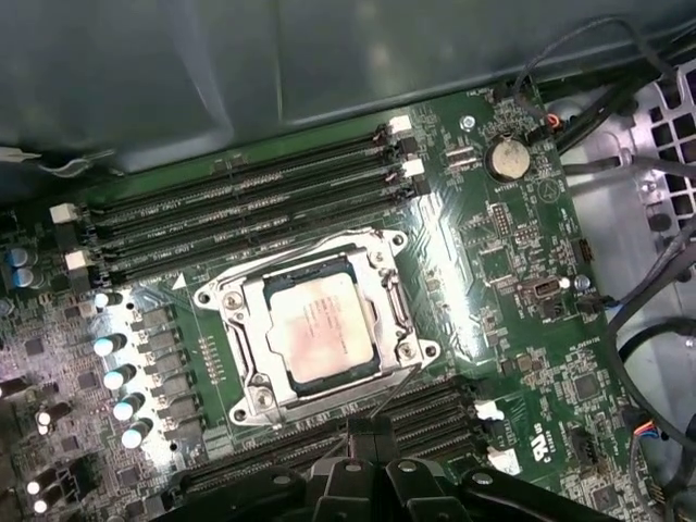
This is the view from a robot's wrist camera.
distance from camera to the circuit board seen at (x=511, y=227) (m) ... 0.218
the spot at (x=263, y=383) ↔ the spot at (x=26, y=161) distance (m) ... 0.127
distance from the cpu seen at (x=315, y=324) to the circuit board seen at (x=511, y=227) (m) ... 0.110
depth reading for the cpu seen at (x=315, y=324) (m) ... 0.194
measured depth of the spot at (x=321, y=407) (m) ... 0.200
